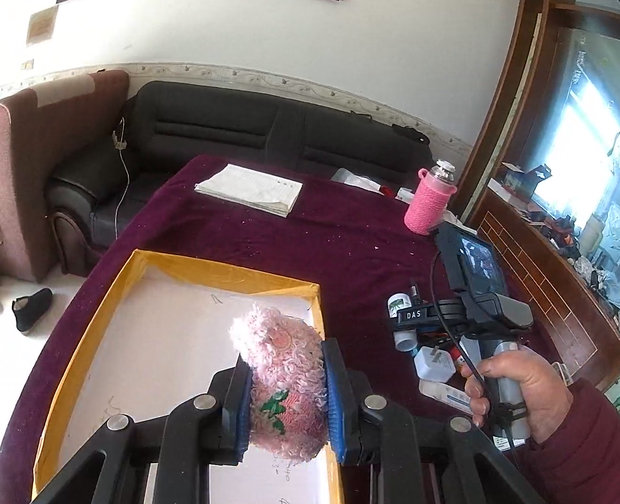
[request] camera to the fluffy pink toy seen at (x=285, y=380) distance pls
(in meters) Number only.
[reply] 0.086
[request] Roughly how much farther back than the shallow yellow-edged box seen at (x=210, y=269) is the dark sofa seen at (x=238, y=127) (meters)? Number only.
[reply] 1.034
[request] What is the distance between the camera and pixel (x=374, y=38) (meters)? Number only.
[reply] 1.321
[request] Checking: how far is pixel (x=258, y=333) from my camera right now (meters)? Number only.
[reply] 0.094
